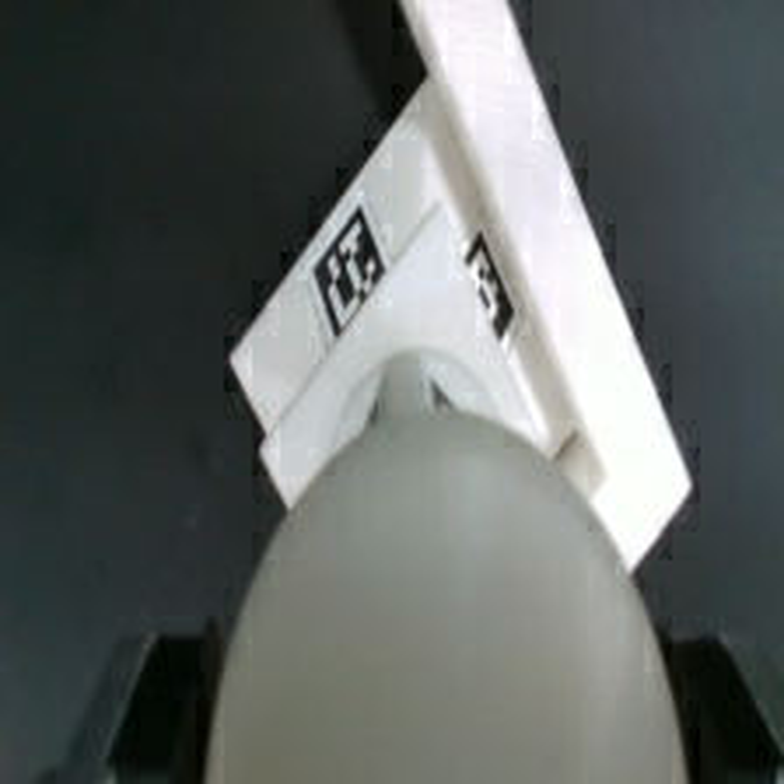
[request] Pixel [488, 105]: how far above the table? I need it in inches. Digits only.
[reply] 1.2
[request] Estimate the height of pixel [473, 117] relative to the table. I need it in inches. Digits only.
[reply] 1.2
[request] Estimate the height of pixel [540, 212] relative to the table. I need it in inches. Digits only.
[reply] 1.2
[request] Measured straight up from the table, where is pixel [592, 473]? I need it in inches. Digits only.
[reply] 1.0
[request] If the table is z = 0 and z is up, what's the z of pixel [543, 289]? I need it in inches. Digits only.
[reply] 1.2
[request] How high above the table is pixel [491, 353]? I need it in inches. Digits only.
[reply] 2.4
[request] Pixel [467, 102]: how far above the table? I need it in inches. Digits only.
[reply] 1.2
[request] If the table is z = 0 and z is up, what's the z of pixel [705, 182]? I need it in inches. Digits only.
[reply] 0.0
